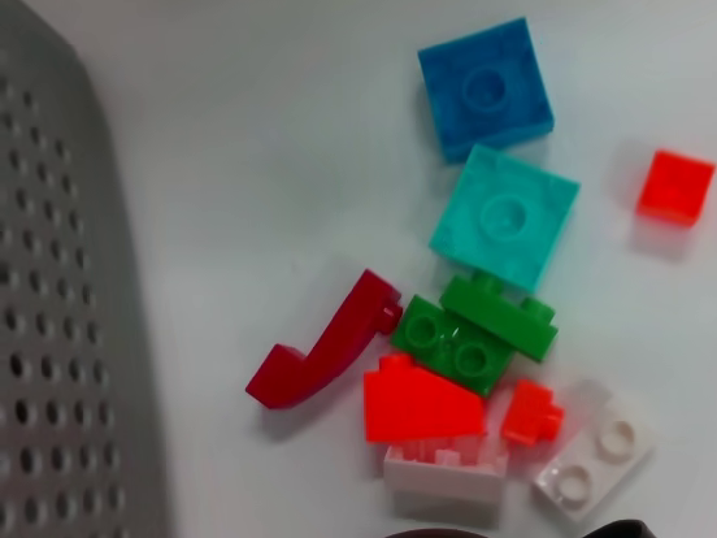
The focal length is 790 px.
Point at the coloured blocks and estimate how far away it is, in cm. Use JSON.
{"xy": [487, 304], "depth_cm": 20.8}
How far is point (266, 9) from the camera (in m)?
0.25
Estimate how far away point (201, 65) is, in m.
0.25
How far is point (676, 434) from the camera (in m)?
0.21
